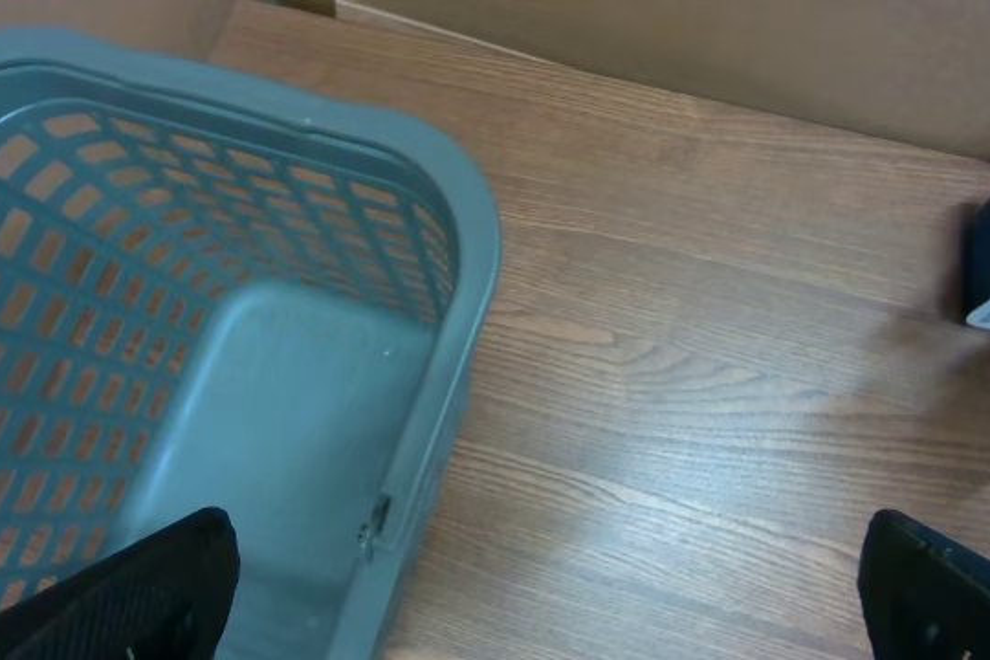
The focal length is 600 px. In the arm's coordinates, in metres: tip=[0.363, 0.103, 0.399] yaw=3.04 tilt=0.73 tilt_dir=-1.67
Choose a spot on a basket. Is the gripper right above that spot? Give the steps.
Basket: pixel (224, 231)
Spot straight below the gripper: (537, 508)
Gap right in the picture ≈ -0.223 m
Gap up in the picture ≈ 0.187 m
Picture right, in the arm's axes = (cos(yaw), sin(yaw)) = (cos(3.04), sin(3.04)) = (-0.995, 0.101)
Picture up, in the arm's axes = (-sin(yaw), cos(yaw)) = (-0.101, -0.995)
Move = gap right * picture right + gap up * picture up = -0.223 * (-0.995, 0.101) + 0.187 * (-0.101, -0.995) = (0.203, -0.209) m
Target = tip + move = (0.363, 0.103) + (0.203, -0.209) = (0.566, -0.106) m
Distance to move = sqrt(0.203^2 + (-0.209)^2) = 0.291 m
Lined up (within 0.02 m)? 0.291 >= 0.02, so no
